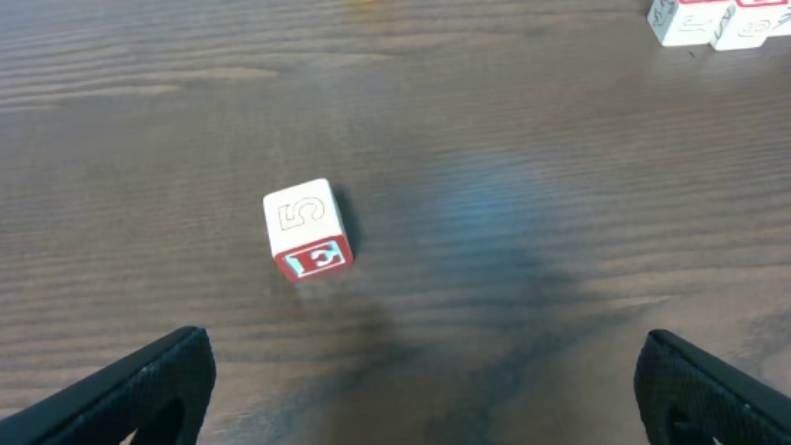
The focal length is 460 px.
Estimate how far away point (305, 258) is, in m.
0.20
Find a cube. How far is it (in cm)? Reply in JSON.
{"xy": [690, 4], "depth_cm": 26.3}
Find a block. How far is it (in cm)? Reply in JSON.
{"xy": [308, 238], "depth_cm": 18.8}
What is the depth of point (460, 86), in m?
0.28
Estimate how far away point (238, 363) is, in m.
0.19
